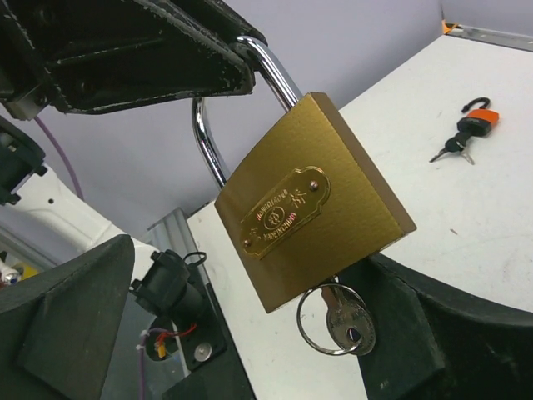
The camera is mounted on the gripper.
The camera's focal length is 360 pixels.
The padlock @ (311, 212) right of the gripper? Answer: yep
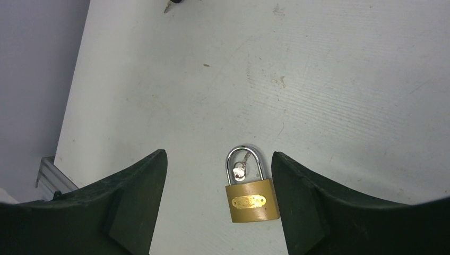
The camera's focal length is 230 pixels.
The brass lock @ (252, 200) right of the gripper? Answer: yep
